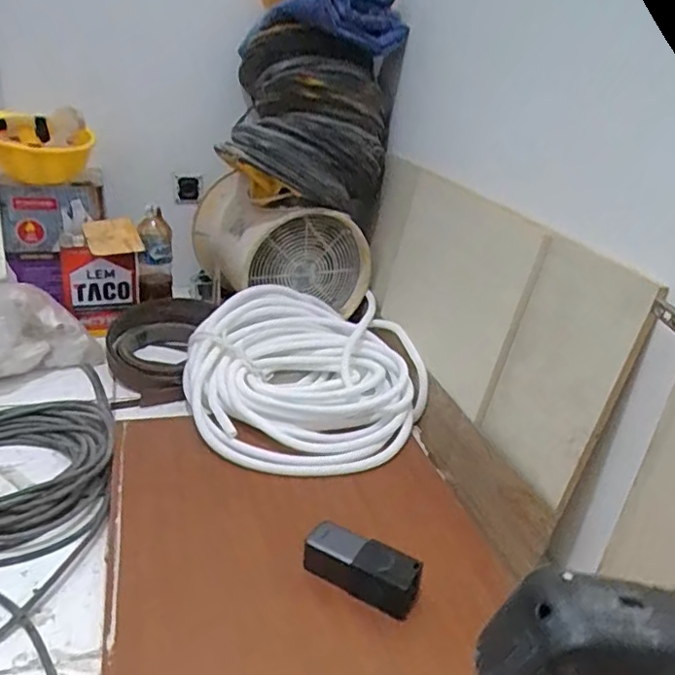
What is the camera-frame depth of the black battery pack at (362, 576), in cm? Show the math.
Opposite edges: (306, 537), (417, 595)
Real size parallel to the image plane ≈ 16.9 cm
Apparent size = √((417 - 306)² + (595 - 537)²) = 125 px
Focal length ≈ 610 px
Depth = focal length · real size / apparent size = 610 · 16.9 / 125 = 82.5 cm
